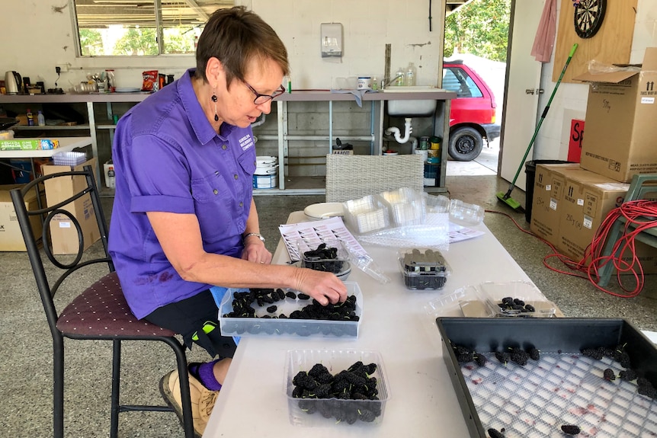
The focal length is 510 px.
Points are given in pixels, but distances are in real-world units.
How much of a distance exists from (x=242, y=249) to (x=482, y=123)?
5943mm

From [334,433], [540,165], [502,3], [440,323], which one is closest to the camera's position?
[334,433]

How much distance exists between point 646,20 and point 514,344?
3.32 m

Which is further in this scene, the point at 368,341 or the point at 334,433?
the point at 368,341

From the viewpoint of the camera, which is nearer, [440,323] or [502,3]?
[440,323]

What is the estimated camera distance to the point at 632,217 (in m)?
2.83

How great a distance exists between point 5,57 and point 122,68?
1.25 m

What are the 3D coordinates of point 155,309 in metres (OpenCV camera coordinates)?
(-0.47, 0.25, 1.38)

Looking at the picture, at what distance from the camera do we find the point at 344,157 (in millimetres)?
2359

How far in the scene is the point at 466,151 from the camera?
7.12m

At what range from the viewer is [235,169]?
1456 millimetres

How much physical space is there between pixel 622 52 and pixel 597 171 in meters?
0.93

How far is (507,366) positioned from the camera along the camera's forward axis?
0.98m

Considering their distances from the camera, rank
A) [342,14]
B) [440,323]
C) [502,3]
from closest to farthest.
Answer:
[440,323] → [342,14] → [502,3]

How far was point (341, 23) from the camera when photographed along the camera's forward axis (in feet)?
18.0

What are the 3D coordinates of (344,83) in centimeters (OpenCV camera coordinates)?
(18, -150, 560)

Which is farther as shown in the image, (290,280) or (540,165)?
(540,165)

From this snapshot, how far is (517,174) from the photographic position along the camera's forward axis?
4969 millimetres

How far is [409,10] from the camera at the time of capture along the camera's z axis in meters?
5.46

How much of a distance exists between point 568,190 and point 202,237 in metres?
2.82

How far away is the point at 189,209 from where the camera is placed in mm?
1214

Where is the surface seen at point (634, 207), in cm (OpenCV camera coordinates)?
(173, -6, 287)

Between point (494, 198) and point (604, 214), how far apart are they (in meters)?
2.04
